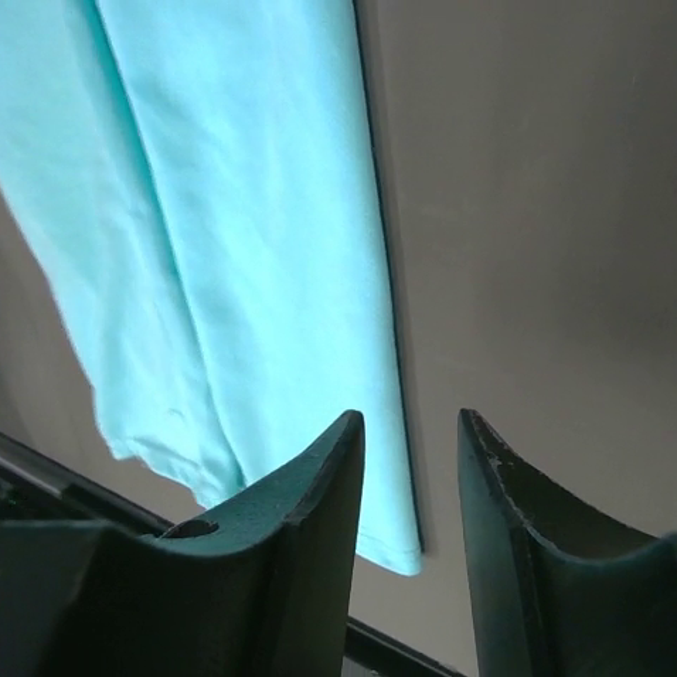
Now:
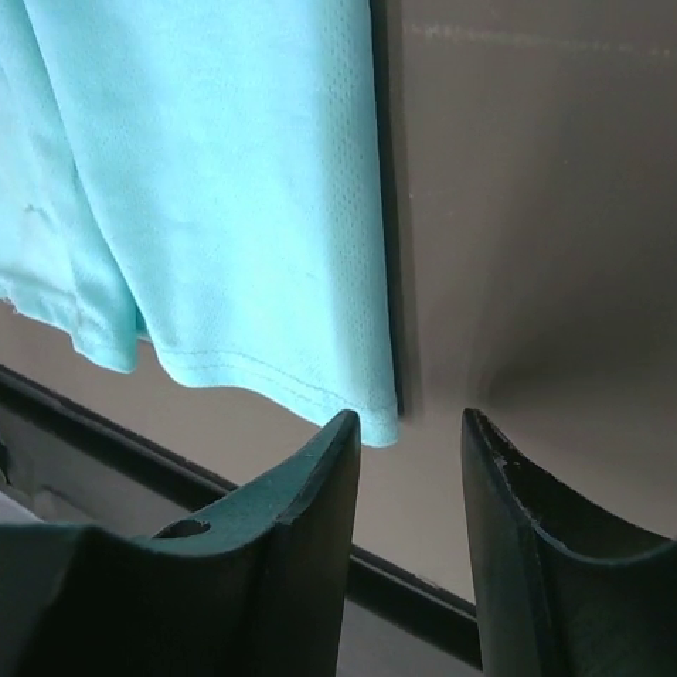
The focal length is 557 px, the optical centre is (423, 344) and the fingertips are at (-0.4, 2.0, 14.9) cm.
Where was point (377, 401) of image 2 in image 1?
[407, 546]
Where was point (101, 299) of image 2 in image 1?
[218, 470]
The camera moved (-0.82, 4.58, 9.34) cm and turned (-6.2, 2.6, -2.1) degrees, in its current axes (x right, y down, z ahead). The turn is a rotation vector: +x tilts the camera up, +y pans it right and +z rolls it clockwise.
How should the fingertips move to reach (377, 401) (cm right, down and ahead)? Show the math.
In image 1: (407, 546)
Lens distortion: small
Without the rotation = (407, 546) rotated by (6.2, -2.6, 2.1) degrees = (376, 479)
Disparity in y = 479 − 401 = 78 px
Pixels from centre = 479 − 344 = 135 px
Depth = (focal length × move down − pixels from centre × move ahead) ÷ disparity = (557 × 4.58 − 135 × 9.34) ÷ 78 = (2551.06 − 1260.9) ÷ 78 = 1290.16 ÷ 78 = 16.5 cm
Right of the camera = (x − centre x) × depth ÷ focal length = (377 − 423) × 16.5 ÷ 557 = -1.4 cm
Down from the camera = (y − centre y) × depth ÷ focal length = (401 − 344) × 16.5 ÷ 557 = 1.7 cm
From the fingertips = (right, down, depth) − fingertips = (-1.4, 1.7, 16.5) − (-0.4, 2.0, 14.9) = (-1.0, -0.3, 1.6) cm
Between the fingers? maybe
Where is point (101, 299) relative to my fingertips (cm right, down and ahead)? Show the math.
In image 1: (218, 470)
Lens distortion: small
Without the rotation = (218, 470) rotated by (6.2, -2.6, 2.1) degrees = (189, 402)
Disparity in y = 402 − 299 = 103 px
Pixels from centre = 402 − 344 = 58 px
Depth = (focal length × move down − pixels from centre × move ahead) ÷ disparity = (557 × 4.58 − 58 × 9.34) ÷ 103 = (2551.06 − 541.72) ÷ 103 = 2009.34 ÷ 103 = 19.5 cm
Right of the camera = (x − centre x) × depth ÷ focal length = (101 − 423) × 19.5 ÷ 557 = -11.3 cm
Down from the camera = (y − centre y) × depth ÷ focal length = (299 − 344) × 19.5 ÷ 557 = -1.6 cm
From the fingertips = (right, down, depth) − fingertips = (-11.3, -1.6, 19.5) − (-0.4, 2.0, 14.9) = (-10.9, -3.6, 4.6) cm
Between the fingers? no
